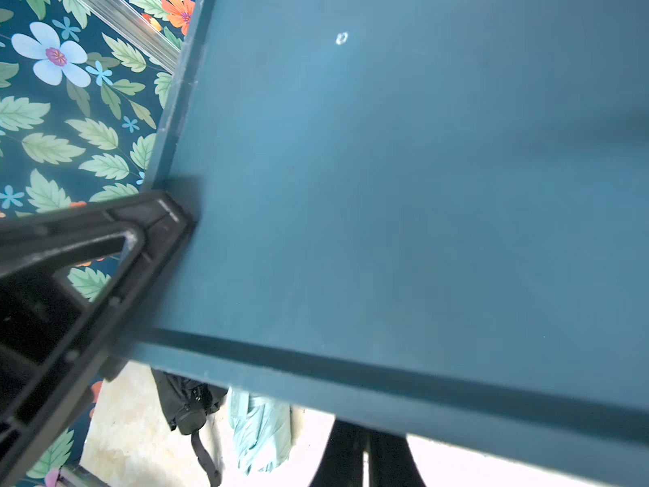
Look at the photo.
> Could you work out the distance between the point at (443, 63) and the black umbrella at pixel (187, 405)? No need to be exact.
39 cm
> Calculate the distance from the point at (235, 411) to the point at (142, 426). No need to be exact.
25 cm
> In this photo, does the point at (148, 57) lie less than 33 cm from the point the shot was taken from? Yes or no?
no
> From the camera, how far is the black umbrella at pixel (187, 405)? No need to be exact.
33 cm
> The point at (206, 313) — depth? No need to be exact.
9 cm
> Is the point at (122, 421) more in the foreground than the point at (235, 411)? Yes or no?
no
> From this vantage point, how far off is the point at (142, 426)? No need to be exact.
44 cm
